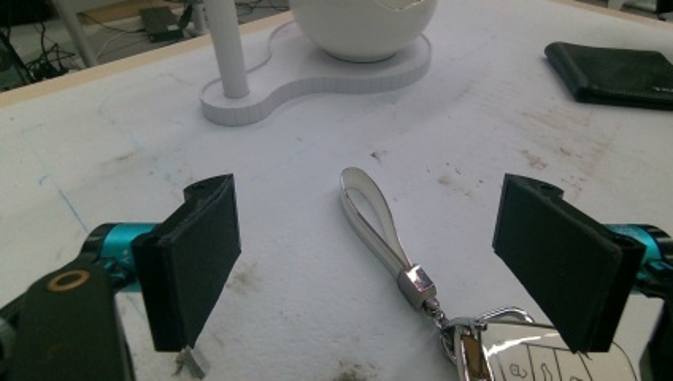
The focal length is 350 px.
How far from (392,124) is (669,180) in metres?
0.195

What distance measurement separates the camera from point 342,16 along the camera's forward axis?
0.270m

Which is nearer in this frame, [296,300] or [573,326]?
[573,326]

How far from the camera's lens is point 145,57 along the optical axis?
1.213ft

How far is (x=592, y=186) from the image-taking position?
231 millimetres

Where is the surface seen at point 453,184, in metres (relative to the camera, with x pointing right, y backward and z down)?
(0.077, -0.227, -0.004)

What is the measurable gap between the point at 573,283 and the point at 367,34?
0.833 ft

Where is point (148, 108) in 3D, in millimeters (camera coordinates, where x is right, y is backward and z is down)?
(-154, -281, -67)

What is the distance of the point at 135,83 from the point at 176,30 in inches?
74.55

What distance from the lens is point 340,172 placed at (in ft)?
0.765

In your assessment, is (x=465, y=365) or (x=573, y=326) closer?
(x=573, y=326)

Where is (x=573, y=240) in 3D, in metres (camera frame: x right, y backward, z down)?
(0.051, -0.073, 0.011)

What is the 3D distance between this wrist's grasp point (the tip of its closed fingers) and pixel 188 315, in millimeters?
62

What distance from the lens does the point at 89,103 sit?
284 mm

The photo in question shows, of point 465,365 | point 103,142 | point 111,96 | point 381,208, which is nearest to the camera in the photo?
point 465,365

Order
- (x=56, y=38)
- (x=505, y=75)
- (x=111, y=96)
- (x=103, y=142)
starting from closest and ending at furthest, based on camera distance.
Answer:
(x=103, y=142), (x=111, y=96), (x=505, y=75), (x=56, y=38)

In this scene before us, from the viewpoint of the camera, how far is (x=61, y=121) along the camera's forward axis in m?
0.264

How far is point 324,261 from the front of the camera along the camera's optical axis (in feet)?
0.599

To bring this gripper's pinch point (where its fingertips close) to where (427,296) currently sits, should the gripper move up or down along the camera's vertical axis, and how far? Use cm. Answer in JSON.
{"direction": "down", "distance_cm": 4.1}

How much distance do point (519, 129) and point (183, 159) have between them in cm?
25.7

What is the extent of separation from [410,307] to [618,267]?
112mm

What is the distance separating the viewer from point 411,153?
24.9 centimetres

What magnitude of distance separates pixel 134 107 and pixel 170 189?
11.4 cm

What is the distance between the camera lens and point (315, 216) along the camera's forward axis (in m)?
0.204

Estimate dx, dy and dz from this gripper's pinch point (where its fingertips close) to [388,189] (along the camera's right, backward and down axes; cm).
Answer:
(2.3, -10.9, -0.8)

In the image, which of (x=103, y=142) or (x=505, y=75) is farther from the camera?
(x=505, y=75)

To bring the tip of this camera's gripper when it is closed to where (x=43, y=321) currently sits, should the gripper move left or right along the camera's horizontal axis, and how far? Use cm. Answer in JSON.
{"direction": "left", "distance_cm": 5.4}
